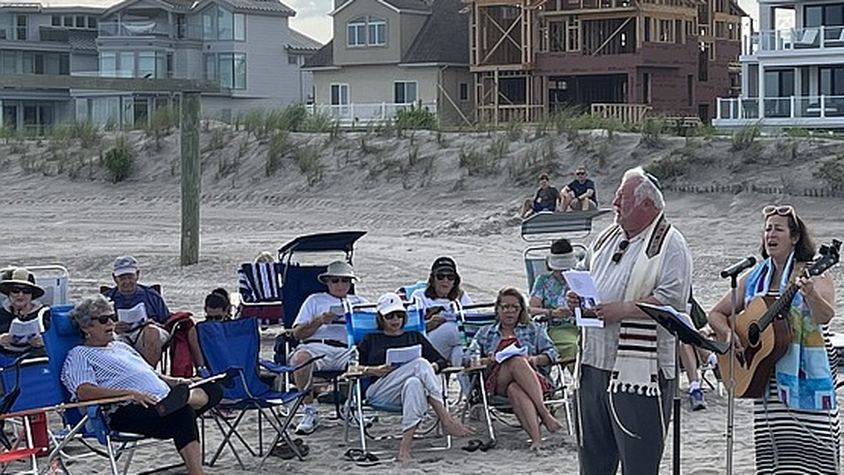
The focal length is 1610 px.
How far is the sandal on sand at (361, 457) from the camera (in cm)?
899.2
